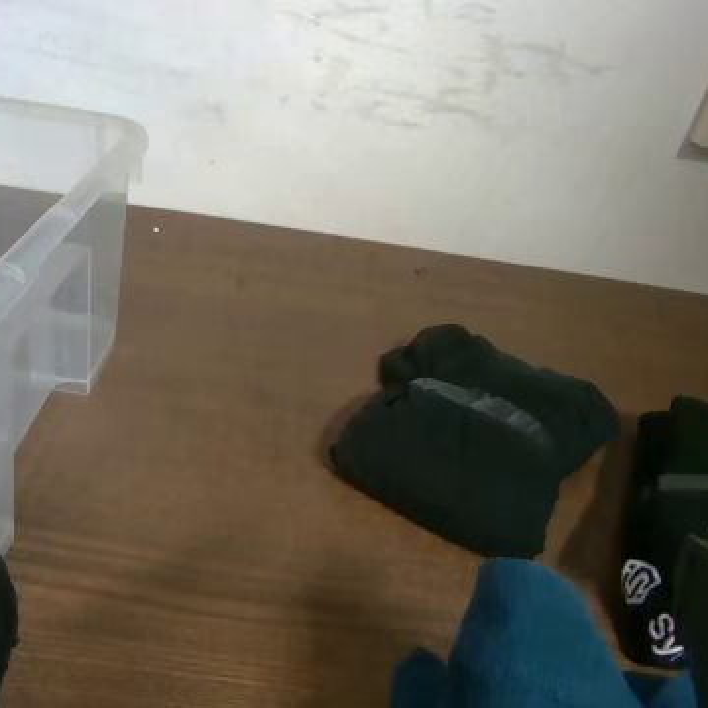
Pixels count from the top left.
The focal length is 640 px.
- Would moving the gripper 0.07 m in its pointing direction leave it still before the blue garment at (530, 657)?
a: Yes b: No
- b
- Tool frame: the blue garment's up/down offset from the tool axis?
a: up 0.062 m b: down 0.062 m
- b
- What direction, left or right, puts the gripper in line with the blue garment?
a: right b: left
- a
